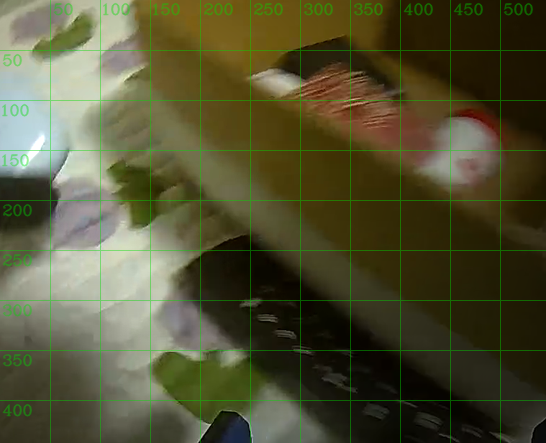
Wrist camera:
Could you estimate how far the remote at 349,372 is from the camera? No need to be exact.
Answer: 146 millimetres
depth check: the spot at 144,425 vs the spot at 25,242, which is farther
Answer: the spot at 25,242
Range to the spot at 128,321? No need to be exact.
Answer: 173 millimetres
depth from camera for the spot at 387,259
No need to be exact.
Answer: 115 millimetres
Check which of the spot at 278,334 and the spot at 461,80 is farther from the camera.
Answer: the spot at 461,80
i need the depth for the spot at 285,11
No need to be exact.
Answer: 215 millimetres
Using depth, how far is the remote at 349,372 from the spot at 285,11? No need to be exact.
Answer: 178 millimetres
